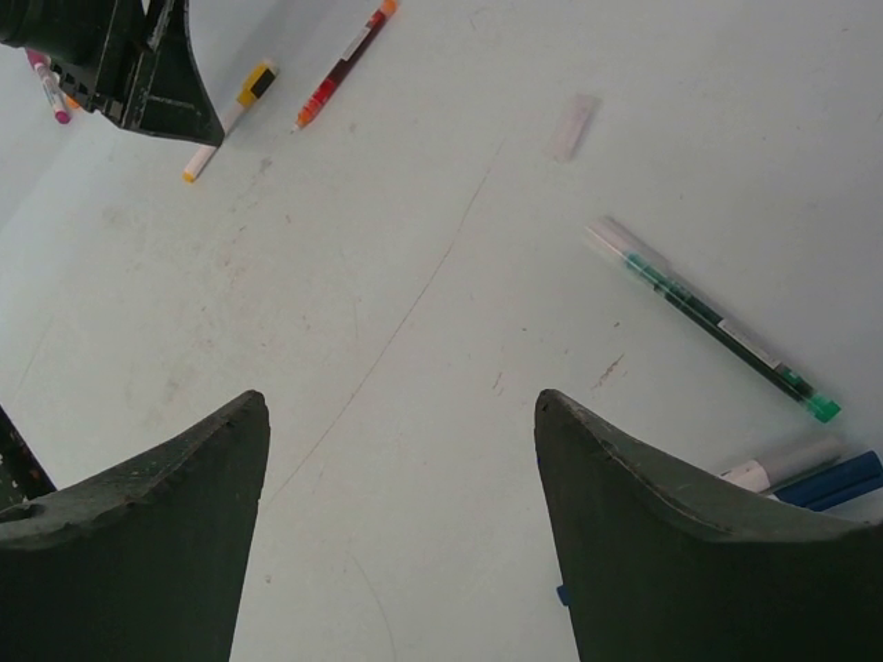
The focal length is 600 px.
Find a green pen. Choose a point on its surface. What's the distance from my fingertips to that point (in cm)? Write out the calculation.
Where the fingertips would meet: pixel (399, 403), depth ≈ 14.9 cm
Green pen: pixel (639, 255), depth ≈ 30.4 cm
Forward = object depth - fingertip depth = 30.4 - 14.9 = 15.5 cm
Right of the fingertips ≈ 12.2 cm
Down from the fingertips ≈ -5.7 cm
Total distance = √(forward² + right² + down²) = √(15.5² + 12.2² + (-5.7)²) = 20.5 cm
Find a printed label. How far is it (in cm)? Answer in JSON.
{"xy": [731, 331], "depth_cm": 27.3}
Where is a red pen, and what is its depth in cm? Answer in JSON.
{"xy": [355, 51], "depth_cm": 42.8}
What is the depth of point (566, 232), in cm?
32.5
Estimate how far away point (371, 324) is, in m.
0.353
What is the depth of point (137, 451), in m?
0.388
